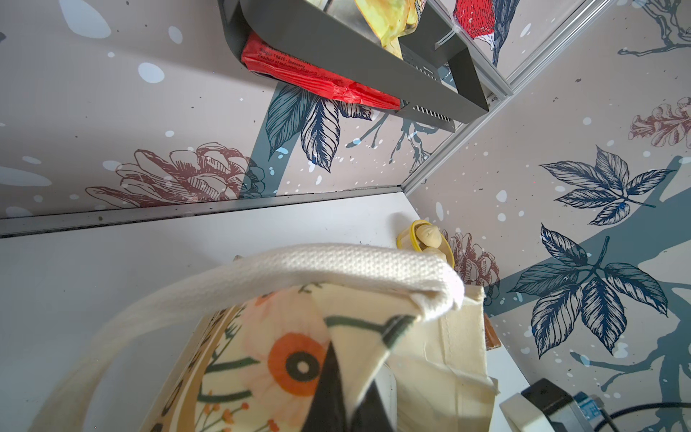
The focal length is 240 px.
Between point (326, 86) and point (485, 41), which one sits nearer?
point (326, 86)

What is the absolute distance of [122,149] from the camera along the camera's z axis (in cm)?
32.3

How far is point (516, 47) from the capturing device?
0.598 meters

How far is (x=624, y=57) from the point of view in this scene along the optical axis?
1.817ft

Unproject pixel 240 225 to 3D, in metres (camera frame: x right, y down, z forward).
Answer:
(-0.197, 0.026, 0.460)

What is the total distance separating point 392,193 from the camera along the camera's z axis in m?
0.903

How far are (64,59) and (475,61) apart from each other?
603 mm

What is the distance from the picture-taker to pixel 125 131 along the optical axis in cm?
30.8

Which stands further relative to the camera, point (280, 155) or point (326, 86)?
point (280, 155)

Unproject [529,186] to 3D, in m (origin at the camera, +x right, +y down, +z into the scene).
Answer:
(0.539, -0.067, 0.705)

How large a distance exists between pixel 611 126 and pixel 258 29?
0.821 metres

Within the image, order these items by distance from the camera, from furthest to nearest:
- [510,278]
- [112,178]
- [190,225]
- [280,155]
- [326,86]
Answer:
[510,278] → [280,155] → [190,225] → [112,178] → [326,86]

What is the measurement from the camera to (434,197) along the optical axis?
2.999 ft

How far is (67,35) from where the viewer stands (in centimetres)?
22.0

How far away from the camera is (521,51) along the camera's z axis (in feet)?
2.045

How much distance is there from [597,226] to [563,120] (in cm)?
27.0

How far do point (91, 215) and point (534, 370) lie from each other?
1130mm
